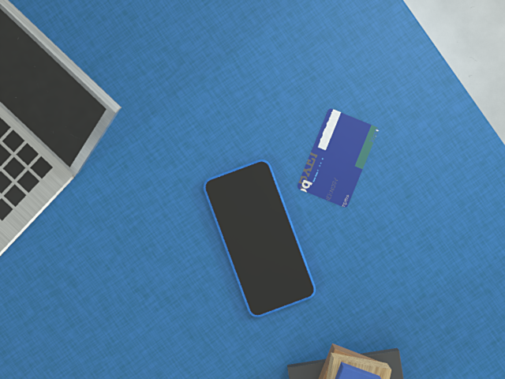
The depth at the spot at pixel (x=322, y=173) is 1.72m.
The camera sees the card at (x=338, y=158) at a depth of 1.72m.
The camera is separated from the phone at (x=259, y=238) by 1.72m.
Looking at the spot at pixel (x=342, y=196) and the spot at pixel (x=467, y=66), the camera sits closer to the spot at pixel (x=342, y=196).
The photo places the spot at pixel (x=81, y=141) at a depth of 1.64m.
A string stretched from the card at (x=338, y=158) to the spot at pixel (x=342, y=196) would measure 0.04m.
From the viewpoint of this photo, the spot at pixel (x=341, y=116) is 1.72m away.
